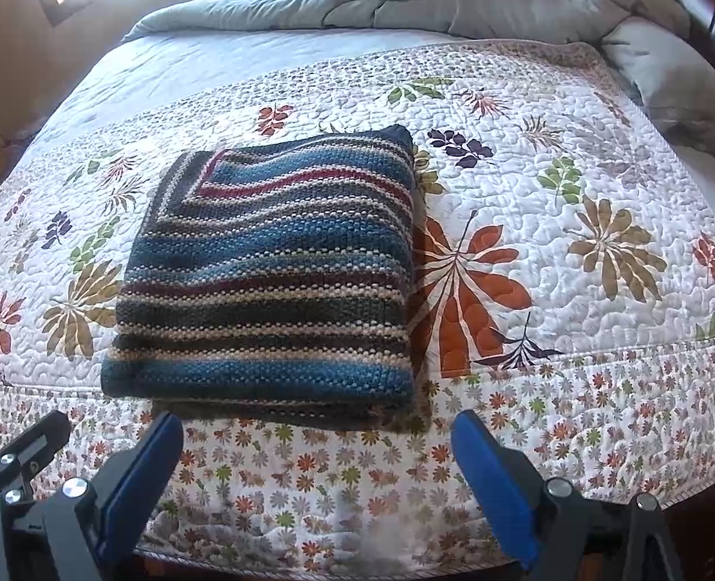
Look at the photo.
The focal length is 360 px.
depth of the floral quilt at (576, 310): 27.2 cm
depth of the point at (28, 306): 32.5 cm
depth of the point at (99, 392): 27.1 cm
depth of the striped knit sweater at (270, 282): 22.6 cm
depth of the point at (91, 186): 46.4 cm
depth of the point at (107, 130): 60.4 cm
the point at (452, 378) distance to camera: 26.1 cm
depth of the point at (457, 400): 25.2 cm
